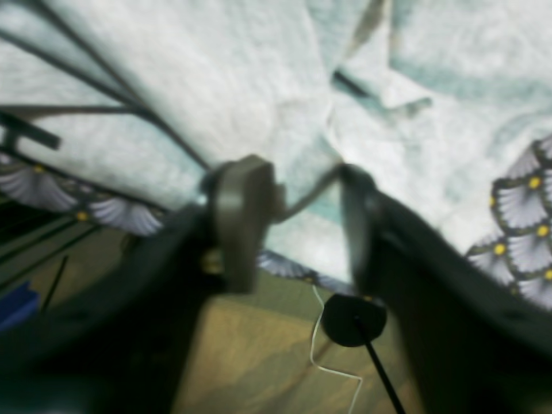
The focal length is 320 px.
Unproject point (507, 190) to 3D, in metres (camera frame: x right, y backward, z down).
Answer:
(0.120, -0.155, -0.009)

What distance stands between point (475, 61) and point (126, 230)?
165 millimetres

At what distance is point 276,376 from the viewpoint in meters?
1.056

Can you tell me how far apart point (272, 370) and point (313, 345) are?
160 mm

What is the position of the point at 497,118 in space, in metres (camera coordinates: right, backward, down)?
(0.092, -0.124, -0.037)

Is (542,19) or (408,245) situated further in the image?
(542,19)

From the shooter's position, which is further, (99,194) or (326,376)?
(326,376)

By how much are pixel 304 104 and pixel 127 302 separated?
89 millimetres

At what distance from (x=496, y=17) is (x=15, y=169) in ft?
0.648

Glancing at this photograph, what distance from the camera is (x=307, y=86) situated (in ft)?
0.397

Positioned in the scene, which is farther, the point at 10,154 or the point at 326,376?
the point at 326,376

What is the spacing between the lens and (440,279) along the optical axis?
0.209 ft

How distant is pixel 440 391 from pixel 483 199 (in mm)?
116

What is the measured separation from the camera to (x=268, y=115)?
11.9 cm

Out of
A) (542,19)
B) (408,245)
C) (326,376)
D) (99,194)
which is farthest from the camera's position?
(326,376)

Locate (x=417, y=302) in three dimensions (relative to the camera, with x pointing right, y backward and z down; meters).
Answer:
(0.034, -0.072, 0.023)

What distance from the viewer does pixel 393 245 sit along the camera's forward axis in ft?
0.253

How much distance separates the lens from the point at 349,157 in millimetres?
137

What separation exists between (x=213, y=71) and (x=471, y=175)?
0.118m

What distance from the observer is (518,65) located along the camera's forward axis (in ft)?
0.366

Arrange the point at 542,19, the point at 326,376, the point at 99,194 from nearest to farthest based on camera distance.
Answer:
the point at 542,19 < the point at 99,194 < the point at 326,376

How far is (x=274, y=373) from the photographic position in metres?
1.052

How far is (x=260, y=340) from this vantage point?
3.322 ft
